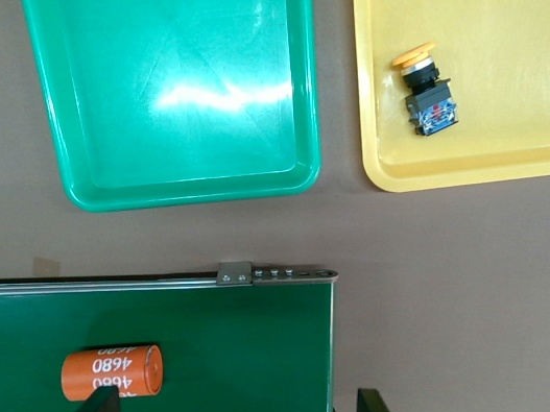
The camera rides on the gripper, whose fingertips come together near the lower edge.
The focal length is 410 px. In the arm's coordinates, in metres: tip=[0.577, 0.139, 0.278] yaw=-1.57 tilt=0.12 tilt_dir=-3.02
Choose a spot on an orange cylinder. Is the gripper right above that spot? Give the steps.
Orange cylinder: at (133, 369)
Spot straight below the gripper: (251, 245)
Gap right in the picture ≈ -0.108 m
Gap up in the picture ≈ -0.092 m
Picture right, in the arm's axes = (cos(yaw), sin(yaw)) = (cos(-1.57), sin(-1.57)) = (0.001, -1.000)
Picture up, in the arm's axes = (-sin(yaw), cos(yaw)) = (1.000, 0.001)
Move = gap right · picture right + gap up · picture up = -0.108 · (0.001, -1.000) + (-0.092) · (1.000, 0.001) = (-0.092, 0.108) m
Target = tip + move = (0.577, 0.139) + (-0.092, 0.108) = (0.485, 0.247) m
Length of the move = √((-0.092)² + 0.108²) = 0.142 m
Lined up (within 0.02 m)? 0.142 ≥ 0.02, so no
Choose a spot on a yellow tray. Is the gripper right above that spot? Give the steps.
Yellow tray: at (520, 59)
Spot straight below the gripper: (251, 245)
Gap right in the picture ≈ 0.266 m
Gap up in the picture ≈ 0.186 m
Picture right, in the arm's axes = (cos(yaw), sin(yaw)) = (cos(-1.57), sin(-1.57)) = (0.001, -1.000)
Picture up, in the arm's axes = (-sin(yaw), cos(yaw)) = (1.000, 0.001)
Move = gap right · picture right + gap up · picture up = 0.266 · (0.001, -1.000) + 0.186 · (1.000, 0.001) = (0.186, -0.266) m
Target = tip + move = (0.577, 0.139) + (0.186, -0.266) = (0.763, -0.127) m
Length of the move = √(0.186² + (-0.266)²) = 0.325 m
Lined up (within 0.02 m)? 0.325 ≥ 0.02, so no
